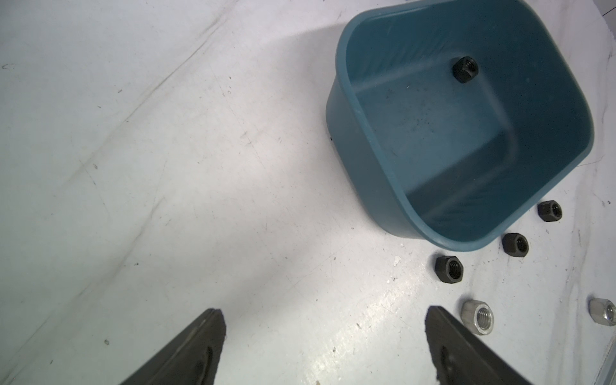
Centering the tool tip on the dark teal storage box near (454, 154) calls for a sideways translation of 0.146 m to the right.
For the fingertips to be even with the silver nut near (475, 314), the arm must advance 0.060 m.
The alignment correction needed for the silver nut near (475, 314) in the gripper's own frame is 0.140 m to the right and 0.086 m down.
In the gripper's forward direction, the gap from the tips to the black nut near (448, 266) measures 0.079 m.
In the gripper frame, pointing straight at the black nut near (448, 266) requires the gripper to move down.
